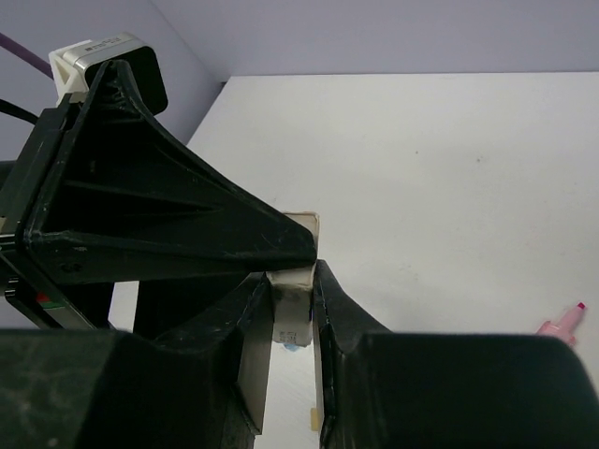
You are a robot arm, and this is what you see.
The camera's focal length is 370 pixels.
- Find the distance between the point at (x=407, y=26) and the camera.
a) 0.505 m
b) 0.212 m
c) 0.328 m
d) 0.138 m
- a
- Along the viewing direction, how far away is the point at (x=458, y=42)?
a) 0.964 m
b) 0.494 m
c) 0.130 m
d) 0.253 m
- b
- between the point at (x=524, y=258) and the point at (x=34, y=99) which is further from camera
a) the point at (x=34, y=99)
b) the point at (x=524, y=258)
- a
- So how far is the point at (x=407, y=26) from the point at (x=34, y=99)?
a) 0.971 m
b) 1.575 m
c) 2.557 m
d) 0.598 m
- d
- What's the as-the-crow-flies distance from the point at (x=553, y=56) to the point at (x=458, y=42)?
a) 0.061 m
b) 0.117 m
- b
